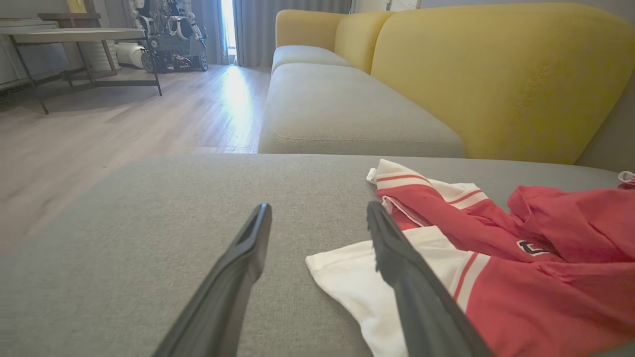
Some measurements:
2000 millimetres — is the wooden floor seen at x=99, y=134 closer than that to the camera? Yes.
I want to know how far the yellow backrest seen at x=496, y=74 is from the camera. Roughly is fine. 608 millimetres.
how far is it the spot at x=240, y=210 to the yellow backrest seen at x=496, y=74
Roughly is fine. 715 millimetres.
